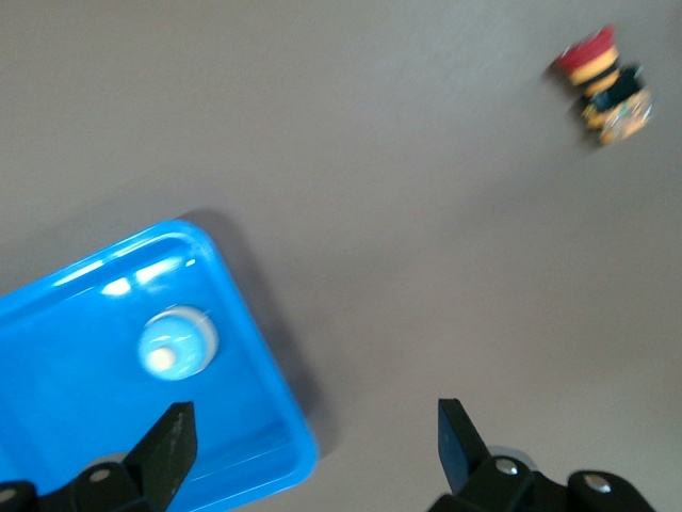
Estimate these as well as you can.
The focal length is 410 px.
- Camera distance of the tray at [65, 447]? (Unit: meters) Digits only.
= 0.405
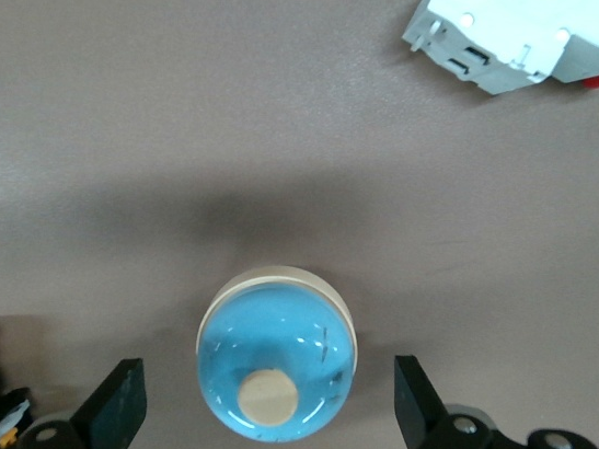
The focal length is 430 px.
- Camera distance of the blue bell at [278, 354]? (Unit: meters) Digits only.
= 0.142
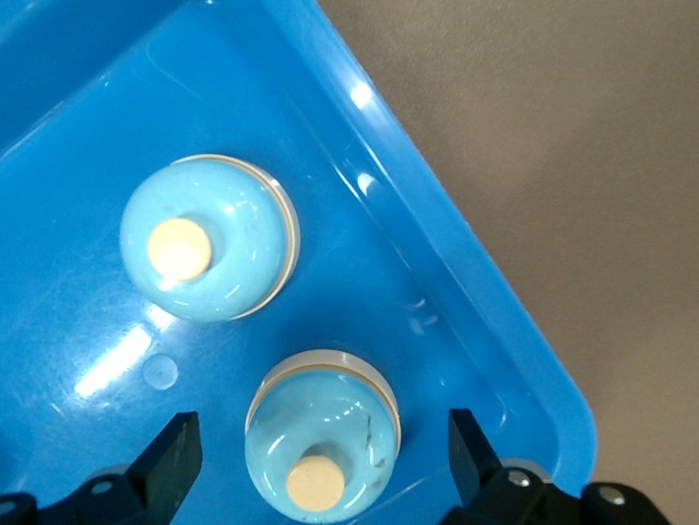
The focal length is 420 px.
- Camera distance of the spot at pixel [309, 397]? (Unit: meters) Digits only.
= 0.153
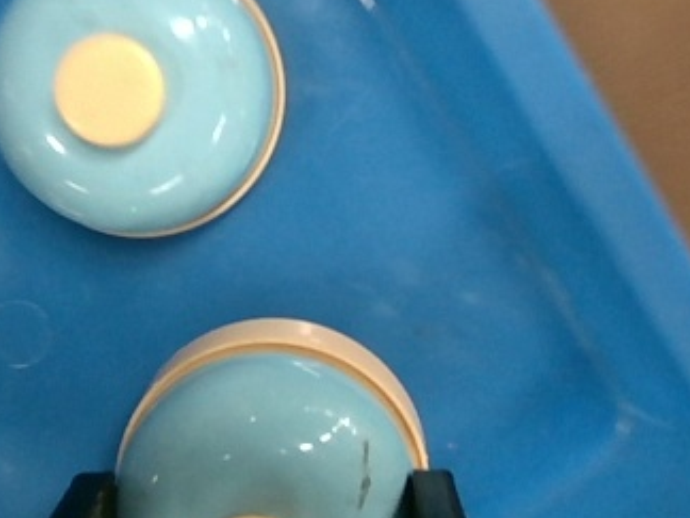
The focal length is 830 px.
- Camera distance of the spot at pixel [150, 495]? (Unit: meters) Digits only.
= 0.147
